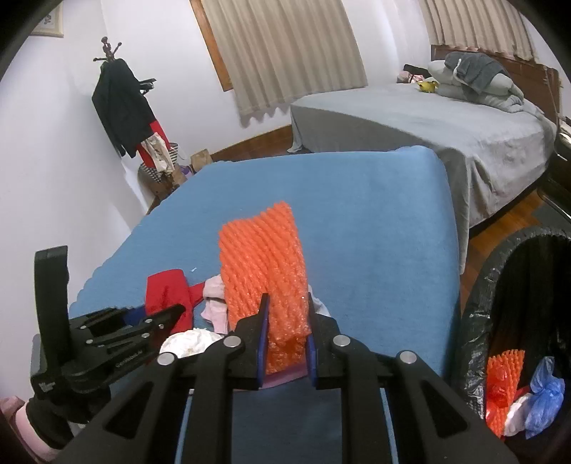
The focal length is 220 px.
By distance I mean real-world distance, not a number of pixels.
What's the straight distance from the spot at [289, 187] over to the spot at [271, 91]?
Roughly 86.6 inches in a straight line.
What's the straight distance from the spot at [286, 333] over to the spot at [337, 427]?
Roughly 3.2 inches in a straight line.
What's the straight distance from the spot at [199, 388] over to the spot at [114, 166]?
Roughly 69.6 inches in a straight line.
